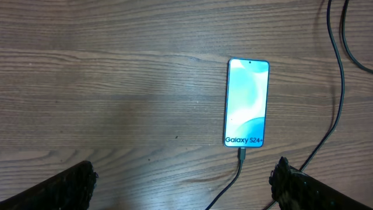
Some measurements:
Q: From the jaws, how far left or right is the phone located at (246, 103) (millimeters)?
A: 107 millimeters right
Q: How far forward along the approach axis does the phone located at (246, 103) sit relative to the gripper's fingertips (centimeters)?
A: 23.5 centimeters
